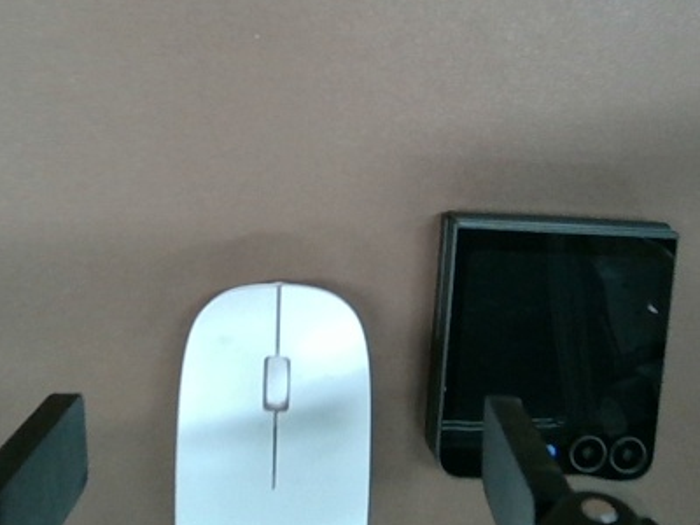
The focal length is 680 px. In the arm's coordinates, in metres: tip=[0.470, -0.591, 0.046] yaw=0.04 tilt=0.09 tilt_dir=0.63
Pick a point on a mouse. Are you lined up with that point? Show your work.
Mouse: at (273, 389)
Where the gripper would land: (283, 394)
Gap right in the picture ~ -0.003 m
Gap up in the picture ~ 0.002 m
Picture right, in the arm's axes = (cos(yaw), sin(yaw)) = (cos(0.04), sin(0.04)) = (0.999, 0.040)
Picture up, in the arm's axes = (-sin(yaw), cos(yaw)) = (-0.040, 0.999)
Move = gap right * picture right + gap up * picture up = -0.003 * (0.999, 0.040) + 0.002 * (-0.040, 0.999) = (-0.003, 0.002) m
New position = tip + move = (0.470, -0.591) + (-0.003, 0.002) = (0.467, -0.589) m
Length of the move = sqrt((-0.003)**2 + 0.002**2) = 0.004 m
Lined up (within 0.02 m)? 0.004 < 0.02, so yes
